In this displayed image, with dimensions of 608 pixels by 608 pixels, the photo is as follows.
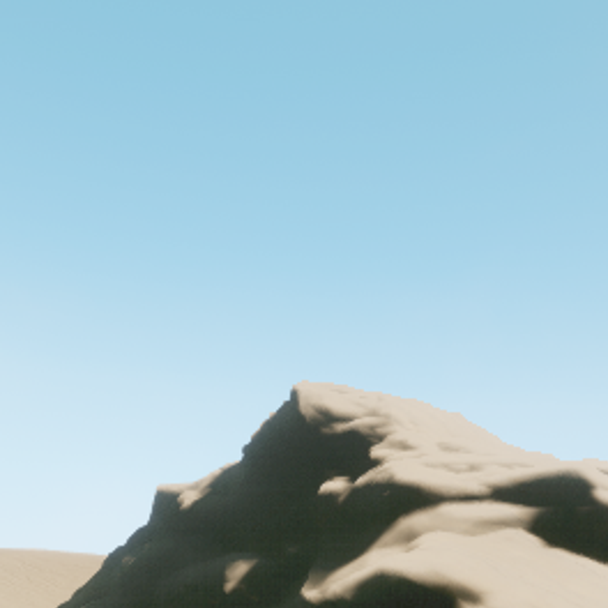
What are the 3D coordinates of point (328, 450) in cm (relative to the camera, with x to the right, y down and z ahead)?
(142, 898, 4325)

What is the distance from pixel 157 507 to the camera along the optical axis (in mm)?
50665

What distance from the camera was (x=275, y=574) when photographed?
112 feet

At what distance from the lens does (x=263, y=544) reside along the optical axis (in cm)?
3775

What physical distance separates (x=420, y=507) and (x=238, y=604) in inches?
384

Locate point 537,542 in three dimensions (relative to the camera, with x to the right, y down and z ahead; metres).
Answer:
(9.40, 9.70, 28.61)

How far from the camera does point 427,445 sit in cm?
4021

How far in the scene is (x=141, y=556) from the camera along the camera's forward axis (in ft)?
138

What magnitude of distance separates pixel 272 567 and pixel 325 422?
12064 mm

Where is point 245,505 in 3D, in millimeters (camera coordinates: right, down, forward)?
(-3477, 12031, 41817)

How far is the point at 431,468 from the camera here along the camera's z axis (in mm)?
36464

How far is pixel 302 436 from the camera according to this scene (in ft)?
148

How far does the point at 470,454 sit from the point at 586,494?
8.13 meters

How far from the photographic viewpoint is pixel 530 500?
32.3 m

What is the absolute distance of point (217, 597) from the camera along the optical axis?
3383 centimetres
